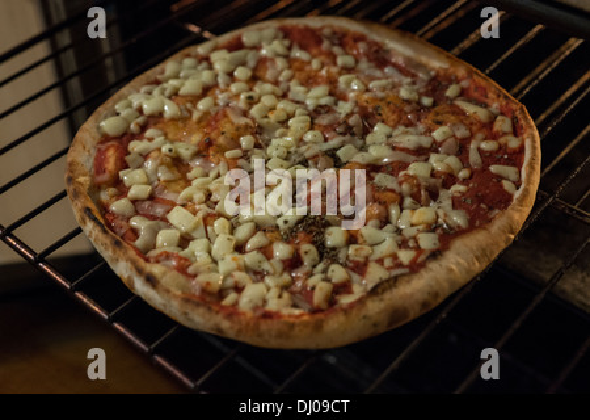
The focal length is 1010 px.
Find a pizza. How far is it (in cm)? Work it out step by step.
Location: (302, 181)
Edge pixels: (70, 197), (538, 166)
Size in the image = sqrt((538 - 70)^2 + (197 - 166)^2) = 469 px
Actual size: about 27.5 cm
Depth = focal length * actual size / size in the image = 1010 * 27.5 / 469 = 59.2 cm
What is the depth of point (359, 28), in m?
0.69
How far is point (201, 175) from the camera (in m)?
0.60
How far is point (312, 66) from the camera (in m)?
0.67
